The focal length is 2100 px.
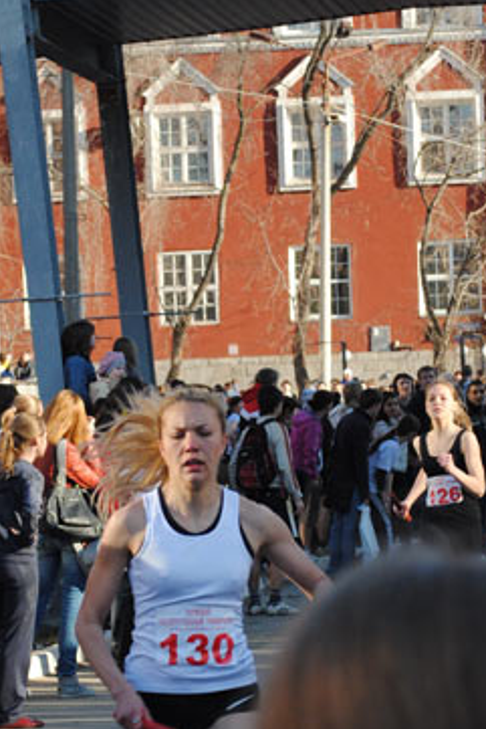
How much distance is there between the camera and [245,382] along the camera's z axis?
68.4 metres

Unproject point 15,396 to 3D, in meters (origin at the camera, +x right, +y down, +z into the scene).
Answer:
(-1.71, 0.24, 15.80)

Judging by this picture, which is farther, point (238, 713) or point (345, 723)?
point (238, 713)

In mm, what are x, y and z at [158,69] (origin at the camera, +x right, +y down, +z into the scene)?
(-2211, -7668, 55204)

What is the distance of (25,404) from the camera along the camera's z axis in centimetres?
1343

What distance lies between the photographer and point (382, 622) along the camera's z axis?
64.1 inches

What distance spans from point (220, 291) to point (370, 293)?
4882 mm

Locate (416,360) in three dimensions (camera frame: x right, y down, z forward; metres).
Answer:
(5.40, -0.12, 65.60)

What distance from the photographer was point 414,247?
220 ft

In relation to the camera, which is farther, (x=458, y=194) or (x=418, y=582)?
(x=458, y=194)

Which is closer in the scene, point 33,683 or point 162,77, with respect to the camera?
point 33,683

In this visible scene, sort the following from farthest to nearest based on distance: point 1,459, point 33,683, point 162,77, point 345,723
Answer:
point 162,77
point 33,683
point 1,459
point 345,723

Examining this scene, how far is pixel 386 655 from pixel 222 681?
486 cm

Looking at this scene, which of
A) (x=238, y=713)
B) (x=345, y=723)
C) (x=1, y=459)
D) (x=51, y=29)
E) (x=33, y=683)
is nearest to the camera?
(x=345, y=723)

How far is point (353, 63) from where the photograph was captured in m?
64.3

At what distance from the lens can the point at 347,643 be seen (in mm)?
1622

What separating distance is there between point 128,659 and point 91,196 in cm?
5428

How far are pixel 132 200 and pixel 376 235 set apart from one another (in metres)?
43.8

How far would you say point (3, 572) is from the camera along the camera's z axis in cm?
1269

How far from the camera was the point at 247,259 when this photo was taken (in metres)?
68.3

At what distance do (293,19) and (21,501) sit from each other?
36.2ft

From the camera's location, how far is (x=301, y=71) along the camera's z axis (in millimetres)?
67539

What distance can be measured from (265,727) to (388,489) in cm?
1877
